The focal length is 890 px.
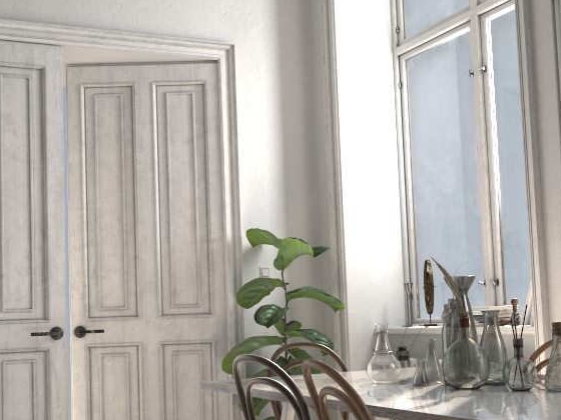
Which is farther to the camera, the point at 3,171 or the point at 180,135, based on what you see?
the point at 180,135

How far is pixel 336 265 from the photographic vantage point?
6.03m

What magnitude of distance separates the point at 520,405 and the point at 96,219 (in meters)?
4.11

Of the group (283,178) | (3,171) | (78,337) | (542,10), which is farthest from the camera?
(283,178)

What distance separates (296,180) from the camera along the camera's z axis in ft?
20.7

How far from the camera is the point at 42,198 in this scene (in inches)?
218

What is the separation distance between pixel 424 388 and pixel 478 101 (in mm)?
2888

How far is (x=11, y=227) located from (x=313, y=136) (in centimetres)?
222

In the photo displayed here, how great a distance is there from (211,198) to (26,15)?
1.67 m

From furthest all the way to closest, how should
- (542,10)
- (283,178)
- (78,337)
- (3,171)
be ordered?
(283,178) → (78,337) → (3,171) → (542,10)

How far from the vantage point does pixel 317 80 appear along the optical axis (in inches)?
251

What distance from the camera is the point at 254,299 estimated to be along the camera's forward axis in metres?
5.95

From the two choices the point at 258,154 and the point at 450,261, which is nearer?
the point at 450,261

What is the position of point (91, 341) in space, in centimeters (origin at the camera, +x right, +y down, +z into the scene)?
(-126, 88, 588)

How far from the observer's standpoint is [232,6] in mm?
6250

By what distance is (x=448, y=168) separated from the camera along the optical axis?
5.81 metres

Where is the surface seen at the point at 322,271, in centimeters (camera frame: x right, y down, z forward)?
(29, 43, 625)

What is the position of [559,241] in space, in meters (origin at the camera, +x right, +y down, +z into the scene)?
(1.31, 0.15, 4.19)

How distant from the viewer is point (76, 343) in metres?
5.87

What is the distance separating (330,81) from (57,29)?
1852 millimetres

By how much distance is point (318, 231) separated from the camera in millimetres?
6317

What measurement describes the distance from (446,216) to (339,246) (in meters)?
0.74

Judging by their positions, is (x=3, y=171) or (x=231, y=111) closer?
(x=3, y=171)
